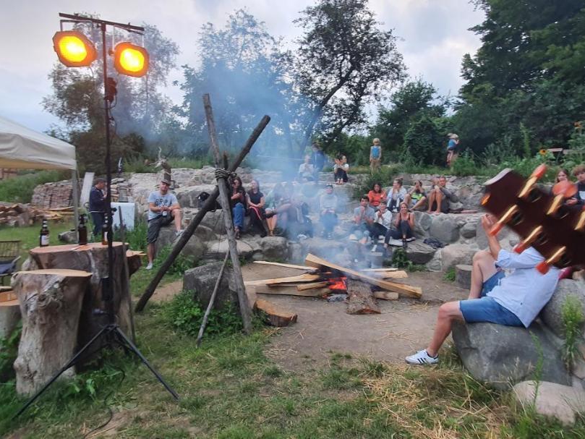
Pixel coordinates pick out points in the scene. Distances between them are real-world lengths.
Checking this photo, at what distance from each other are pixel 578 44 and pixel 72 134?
2057 cm

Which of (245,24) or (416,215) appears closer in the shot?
(416,215)

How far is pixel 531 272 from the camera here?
3130mm

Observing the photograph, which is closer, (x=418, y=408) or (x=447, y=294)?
(x=418, y=408)

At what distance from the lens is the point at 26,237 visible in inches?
478

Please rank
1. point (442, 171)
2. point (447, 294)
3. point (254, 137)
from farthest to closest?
point (442, 171) → point (447, 294) → point (254, 137)

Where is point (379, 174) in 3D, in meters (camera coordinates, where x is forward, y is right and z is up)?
(12.57, 2.76, 1.40)

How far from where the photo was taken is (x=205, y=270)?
5.12 meters

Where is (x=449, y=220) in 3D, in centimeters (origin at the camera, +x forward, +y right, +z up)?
(841, 335, -3)

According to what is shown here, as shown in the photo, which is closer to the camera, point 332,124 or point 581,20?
point 581,20

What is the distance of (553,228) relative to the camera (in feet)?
3.28

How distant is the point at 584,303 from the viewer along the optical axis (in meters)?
2.88

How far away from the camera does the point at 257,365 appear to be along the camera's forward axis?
3818 mm

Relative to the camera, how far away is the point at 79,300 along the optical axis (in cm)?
363

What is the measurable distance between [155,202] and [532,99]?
11.5 m

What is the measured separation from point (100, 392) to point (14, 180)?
20587mm

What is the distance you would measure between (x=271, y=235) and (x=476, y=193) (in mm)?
5075

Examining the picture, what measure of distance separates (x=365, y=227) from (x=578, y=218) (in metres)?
7.96

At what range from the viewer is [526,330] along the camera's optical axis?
310 centimetres

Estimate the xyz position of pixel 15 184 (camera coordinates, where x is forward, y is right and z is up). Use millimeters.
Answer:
(19844, -12300, 1592)

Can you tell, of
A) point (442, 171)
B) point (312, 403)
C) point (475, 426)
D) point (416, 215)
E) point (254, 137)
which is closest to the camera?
point (475, 426)

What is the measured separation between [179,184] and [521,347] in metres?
13.0

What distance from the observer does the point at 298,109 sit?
18.4 metres
